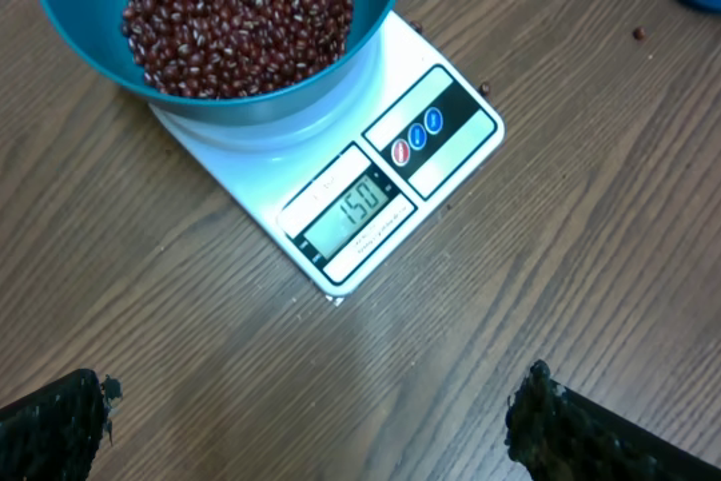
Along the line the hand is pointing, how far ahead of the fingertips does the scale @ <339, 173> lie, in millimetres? 176 mm.
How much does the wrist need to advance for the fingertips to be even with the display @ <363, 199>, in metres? 0.170 m.
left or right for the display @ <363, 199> Right.
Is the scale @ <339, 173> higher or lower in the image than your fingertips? Higher.
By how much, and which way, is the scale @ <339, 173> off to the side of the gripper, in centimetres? Right: 1.4 cm.
